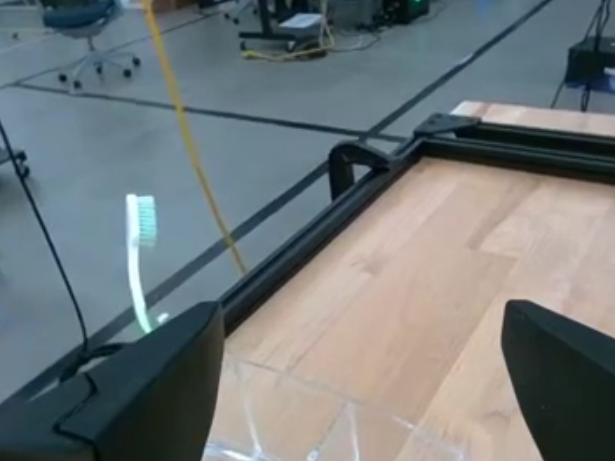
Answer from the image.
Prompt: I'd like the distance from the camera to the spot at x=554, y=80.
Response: About 3.05 m.

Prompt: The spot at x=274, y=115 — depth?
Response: 3.19 m or so.

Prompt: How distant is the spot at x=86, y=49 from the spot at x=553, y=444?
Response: Around 5.57 m.

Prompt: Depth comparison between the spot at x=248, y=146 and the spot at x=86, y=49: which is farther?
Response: It's the spot at x=86, y=49.

